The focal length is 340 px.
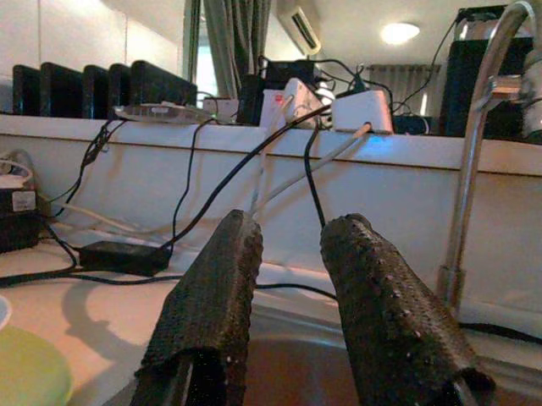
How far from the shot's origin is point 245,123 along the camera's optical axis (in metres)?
0.540

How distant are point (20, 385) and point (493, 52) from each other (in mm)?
490

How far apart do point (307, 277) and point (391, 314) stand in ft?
1.389

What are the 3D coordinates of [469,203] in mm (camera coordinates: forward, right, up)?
(359, 211, -2)

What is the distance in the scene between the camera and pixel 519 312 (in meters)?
0.405

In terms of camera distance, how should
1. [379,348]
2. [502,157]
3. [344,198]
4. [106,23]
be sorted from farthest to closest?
1. [106,23]
2. [344,198]
3. [502,157]
4. [379,348]

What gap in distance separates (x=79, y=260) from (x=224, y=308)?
56.0 centimetres

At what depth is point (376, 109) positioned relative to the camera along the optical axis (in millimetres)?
393

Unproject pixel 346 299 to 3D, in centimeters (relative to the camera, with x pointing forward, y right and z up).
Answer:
(8.2, 1.8, -2.4)

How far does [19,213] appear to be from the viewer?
0.577m

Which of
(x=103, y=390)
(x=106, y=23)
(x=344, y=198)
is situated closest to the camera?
(x=103, y=390)

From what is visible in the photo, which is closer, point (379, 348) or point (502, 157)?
point (379, 348)

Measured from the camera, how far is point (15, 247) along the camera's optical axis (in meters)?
0.572

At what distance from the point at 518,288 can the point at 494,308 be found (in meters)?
0.036

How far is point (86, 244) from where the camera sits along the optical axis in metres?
0.590

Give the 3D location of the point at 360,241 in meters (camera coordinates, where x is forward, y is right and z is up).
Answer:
(0.083, 0.022, -0.010)

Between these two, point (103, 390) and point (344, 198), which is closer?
point (103, 390)

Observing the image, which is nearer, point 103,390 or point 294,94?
point 103,390

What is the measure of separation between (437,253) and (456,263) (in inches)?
1.85

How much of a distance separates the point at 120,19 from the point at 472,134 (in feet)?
3.465

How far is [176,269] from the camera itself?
530 millimetres

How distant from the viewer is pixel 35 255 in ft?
1.851

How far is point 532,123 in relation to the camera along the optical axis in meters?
0.192
